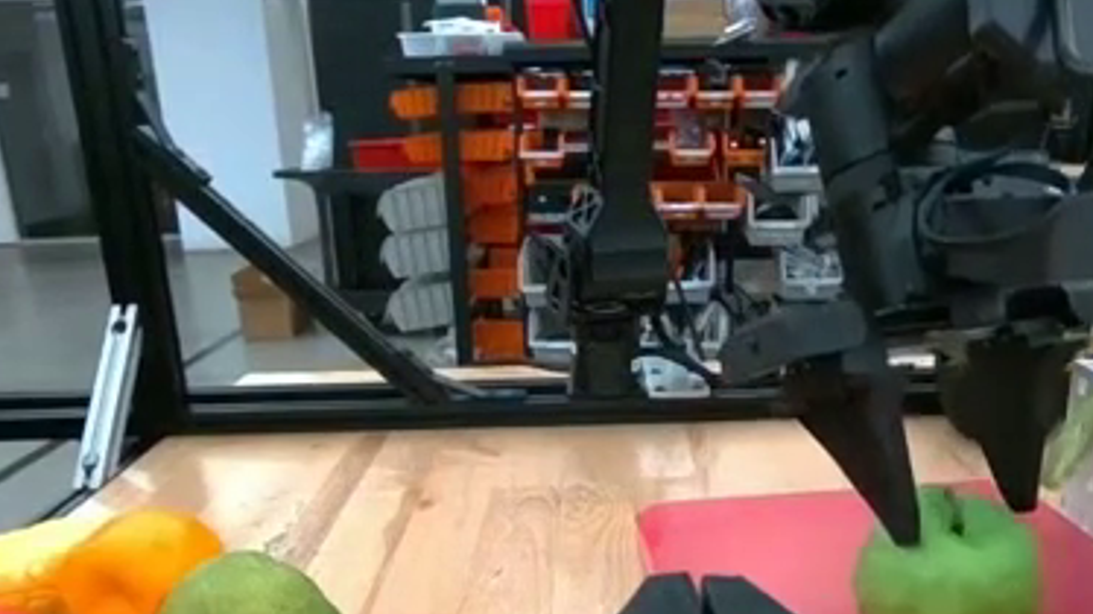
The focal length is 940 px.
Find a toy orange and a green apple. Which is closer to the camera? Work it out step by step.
Toy orange: at (130, 562), depth ~ 42.7 cm
Green apple: at (948, 592), depth ~ 38.0 cm
Comparison: 38.0 < 42.7
Answer: green apple
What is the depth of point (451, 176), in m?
2.450
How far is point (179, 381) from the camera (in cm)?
77.4
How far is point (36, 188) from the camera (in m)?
4.618
